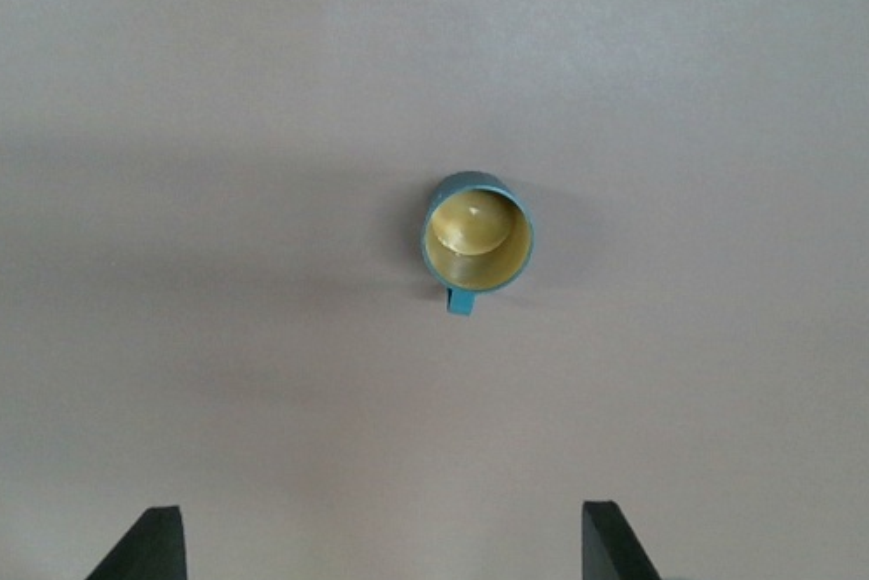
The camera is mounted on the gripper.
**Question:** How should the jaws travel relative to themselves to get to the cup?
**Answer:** right: 0.056 m, up: 0.040 m, forward: 0.418 m

